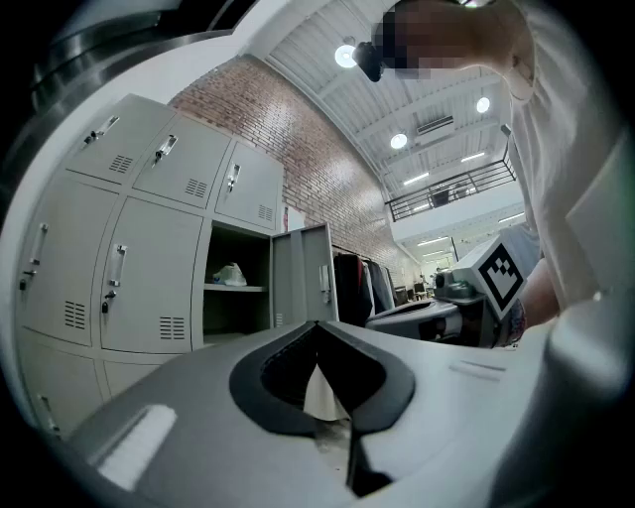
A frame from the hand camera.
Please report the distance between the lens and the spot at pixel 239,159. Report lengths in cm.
The depth is 56.9 cm.
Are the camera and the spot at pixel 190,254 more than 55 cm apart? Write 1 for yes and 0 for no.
0
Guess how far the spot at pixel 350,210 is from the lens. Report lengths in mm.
That's 2441 mm.
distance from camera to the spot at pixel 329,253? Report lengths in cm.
Depth: 51.0 cm.
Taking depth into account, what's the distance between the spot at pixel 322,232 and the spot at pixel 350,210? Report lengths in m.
Looks like 2.070 m.
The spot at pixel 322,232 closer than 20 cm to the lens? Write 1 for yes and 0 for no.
0
